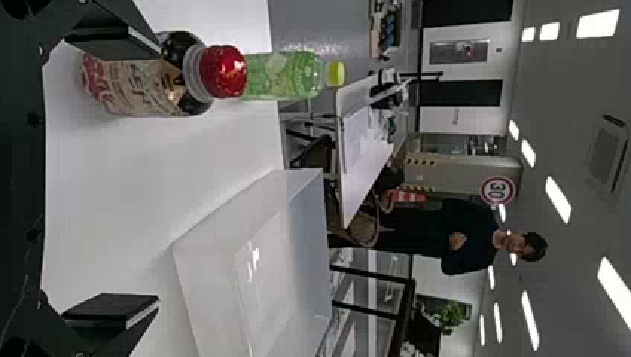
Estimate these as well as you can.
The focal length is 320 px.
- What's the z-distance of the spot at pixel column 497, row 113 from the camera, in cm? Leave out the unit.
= 839.9
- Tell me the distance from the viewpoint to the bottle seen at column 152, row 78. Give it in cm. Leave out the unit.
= 22.7
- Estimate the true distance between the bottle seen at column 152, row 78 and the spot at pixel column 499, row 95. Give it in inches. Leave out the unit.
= 375.4
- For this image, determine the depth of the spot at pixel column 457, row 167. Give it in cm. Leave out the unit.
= 739.9
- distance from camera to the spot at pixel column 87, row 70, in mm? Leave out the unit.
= 250
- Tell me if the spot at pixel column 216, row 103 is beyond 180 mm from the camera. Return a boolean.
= True
